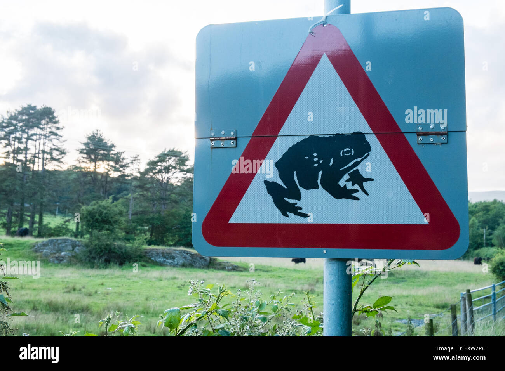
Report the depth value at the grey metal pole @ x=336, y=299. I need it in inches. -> It's roughly 35.0 in from the lens.
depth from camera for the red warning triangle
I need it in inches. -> Close to 36.9 in.
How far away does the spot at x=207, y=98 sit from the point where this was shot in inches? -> The depth is 40.3 in.
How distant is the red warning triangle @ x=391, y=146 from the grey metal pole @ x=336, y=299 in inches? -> Close to 14.9 in.
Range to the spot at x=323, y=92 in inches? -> That's 38.6 in.
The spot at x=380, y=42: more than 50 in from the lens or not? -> Nope
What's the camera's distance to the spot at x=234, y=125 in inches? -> Roughly 39.3 in from the viewpoint.
